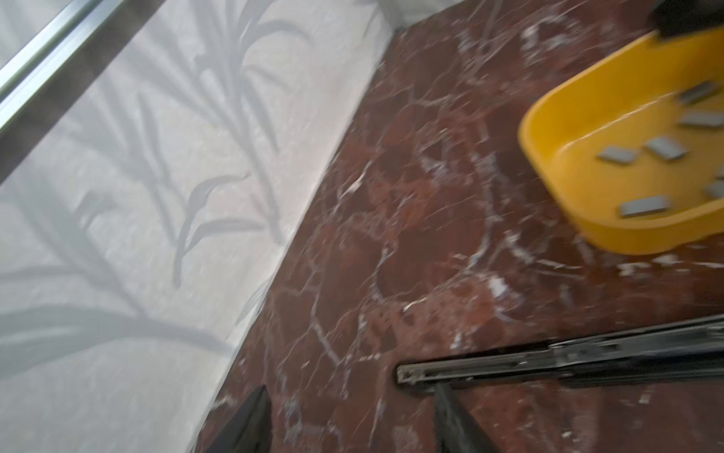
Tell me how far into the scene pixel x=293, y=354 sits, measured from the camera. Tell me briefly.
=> Depth: 41.6 centimeters.
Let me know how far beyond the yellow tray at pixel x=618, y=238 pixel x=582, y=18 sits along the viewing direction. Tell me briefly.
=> About 18.9 centimeters.
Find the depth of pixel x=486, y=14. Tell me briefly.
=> Pixel x=486, y=14 sits about 55.6 centimeters away.
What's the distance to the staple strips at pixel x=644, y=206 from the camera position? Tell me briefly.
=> Maybe 26.1 centimeters.
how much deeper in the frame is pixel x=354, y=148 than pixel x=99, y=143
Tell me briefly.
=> Around 20.7 centimeters deeper.
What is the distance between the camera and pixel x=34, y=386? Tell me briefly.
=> I'd estimate 34.5 centimeters.
